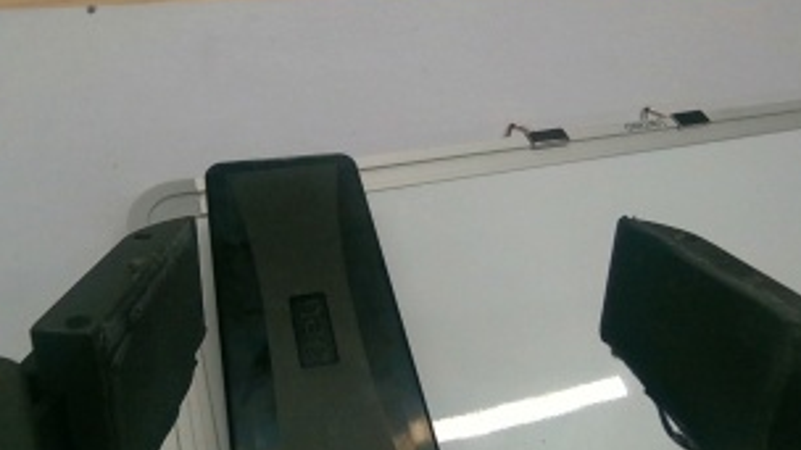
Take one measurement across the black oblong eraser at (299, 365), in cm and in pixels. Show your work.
Real size ≈ 4.7 cm
Opposite edges: (225, 373), (408, 354)
Apparent size = √((408 - 225)² + (373 - 354)²) = 184 px
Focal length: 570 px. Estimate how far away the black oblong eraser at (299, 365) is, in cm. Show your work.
Depth = focal length × real size / apparent size = 570 × 4.7 / 184 = 14.6 cm
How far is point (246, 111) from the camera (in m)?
0.251
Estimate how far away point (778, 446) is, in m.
0.069
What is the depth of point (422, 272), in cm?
20.3
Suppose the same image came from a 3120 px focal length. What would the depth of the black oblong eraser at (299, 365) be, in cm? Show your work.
Depth = focal length × real size / apparent size = 3120 × 4.7 / 184 = 79.7 cm
